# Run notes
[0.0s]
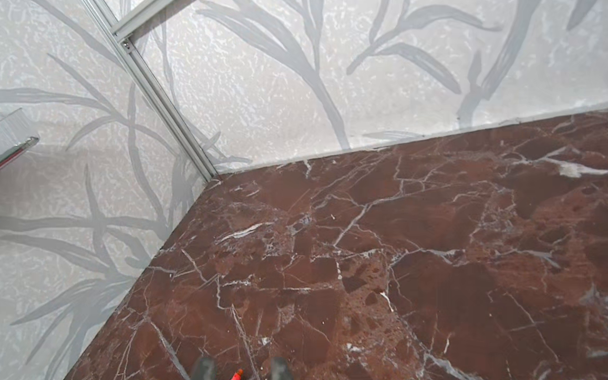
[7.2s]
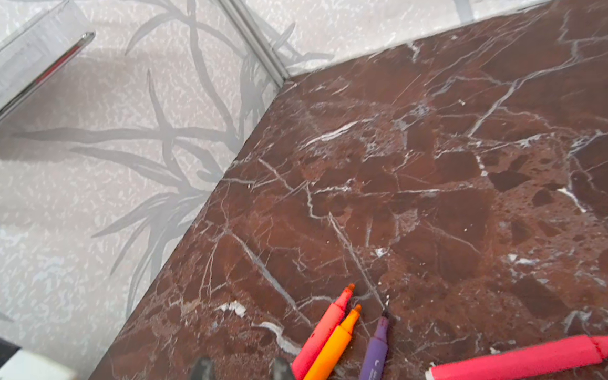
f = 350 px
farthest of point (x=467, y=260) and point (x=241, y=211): point (x=241, y=211)
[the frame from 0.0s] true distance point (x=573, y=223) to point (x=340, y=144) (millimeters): 389
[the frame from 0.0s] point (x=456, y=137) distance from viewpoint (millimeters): 580
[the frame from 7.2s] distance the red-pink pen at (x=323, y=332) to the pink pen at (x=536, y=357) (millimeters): 154
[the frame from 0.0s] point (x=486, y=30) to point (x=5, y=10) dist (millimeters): 803
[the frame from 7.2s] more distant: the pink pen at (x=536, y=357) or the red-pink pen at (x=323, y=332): red-pink pen
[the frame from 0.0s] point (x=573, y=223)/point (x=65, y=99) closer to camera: point (x=573, y=223)
